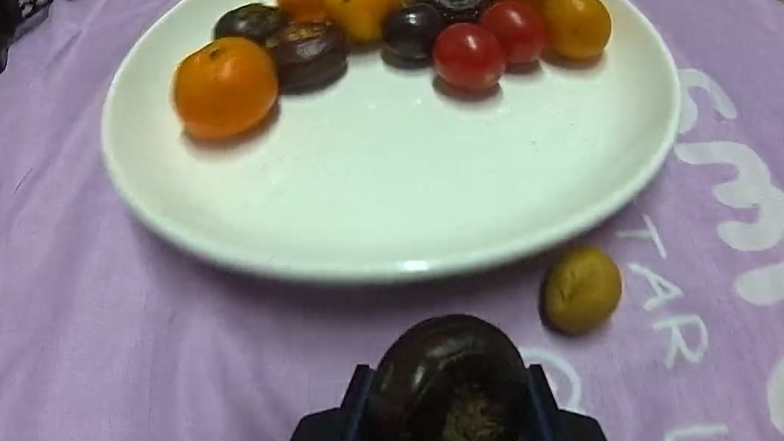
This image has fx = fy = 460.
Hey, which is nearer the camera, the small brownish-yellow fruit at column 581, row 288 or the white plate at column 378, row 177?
The small brownish-yellow fruit
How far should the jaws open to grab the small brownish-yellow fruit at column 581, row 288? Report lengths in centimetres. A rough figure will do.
2cm
